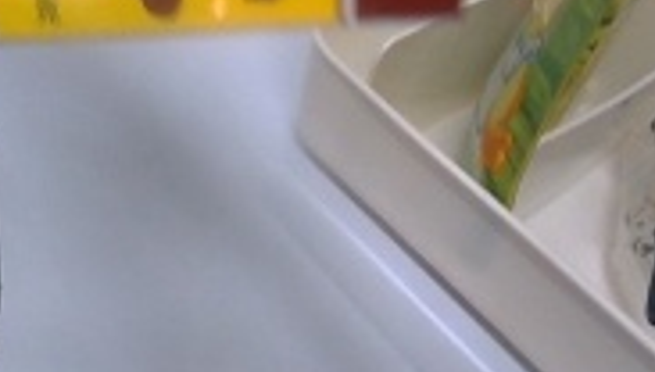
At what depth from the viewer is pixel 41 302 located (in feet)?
0.72

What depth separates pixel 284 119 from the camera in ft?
0.99

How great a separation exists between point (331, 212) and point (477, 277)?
2.22 inches

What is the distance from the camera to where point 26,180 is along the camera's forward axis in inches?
9.75

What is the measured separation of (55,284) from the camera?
0.23 metres

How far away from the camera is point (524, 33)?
24.7cm

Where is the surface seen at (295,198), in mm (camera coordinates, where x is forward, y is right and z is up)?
(275, -12, -4)

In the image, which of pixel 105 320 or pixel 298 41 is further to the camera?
pixel 298 41

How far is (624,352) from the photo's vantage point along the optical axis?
0.22 meters

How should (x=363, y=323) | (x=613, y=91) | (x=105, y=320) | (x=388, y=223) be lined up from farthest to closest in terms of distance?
1. (x=613, y=91)
2. (x=388, y=223)
3. (x=363, y=323)
4. (x=105, y=320)

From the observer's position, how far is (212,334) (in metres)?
0.23

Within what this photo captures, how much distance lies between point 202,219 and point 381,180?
2.38 inches

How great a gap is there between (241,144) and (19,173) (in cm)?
8.0

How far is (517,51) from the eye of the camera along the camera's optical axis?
0.24m

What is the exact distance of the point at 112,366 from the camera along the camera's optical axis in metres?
0.21

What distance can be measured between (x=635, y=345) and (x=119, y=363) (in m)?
0.14

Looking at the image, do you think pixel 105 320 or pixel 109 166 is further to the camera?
pixel 109 166

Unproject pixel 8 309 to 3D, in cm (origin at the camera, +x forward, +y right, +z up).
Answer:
(21.6, -9.2, -3.5)

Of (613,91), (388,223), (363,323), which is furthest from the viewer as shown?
(613,91)

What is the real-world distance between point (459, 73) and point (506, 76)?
5.5 cm

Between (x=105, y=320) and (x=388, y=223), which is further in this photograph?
(x=388, y=223)

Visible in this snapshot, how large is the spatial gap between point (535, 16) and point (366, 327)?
0.11 m

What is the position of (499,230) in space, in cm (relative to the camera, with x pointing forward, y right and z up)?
(22.9, 4.8, -1.2)
